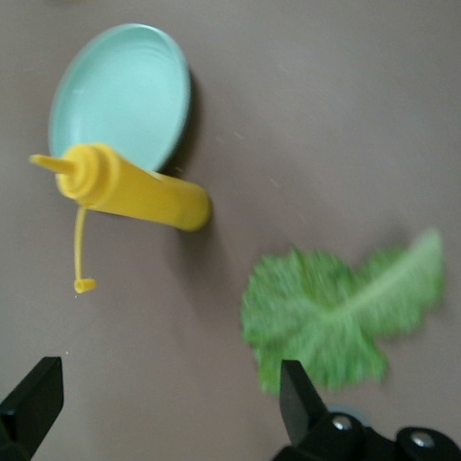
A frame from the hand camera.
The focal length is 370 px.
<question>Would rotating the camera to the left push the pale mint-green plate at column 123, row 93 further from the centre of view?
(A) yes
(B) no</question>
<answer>B</answer>
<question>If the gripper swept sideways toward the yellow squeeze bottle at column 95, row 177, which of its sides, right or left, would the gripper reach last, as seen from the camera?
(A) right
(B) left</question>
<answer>B</answer>
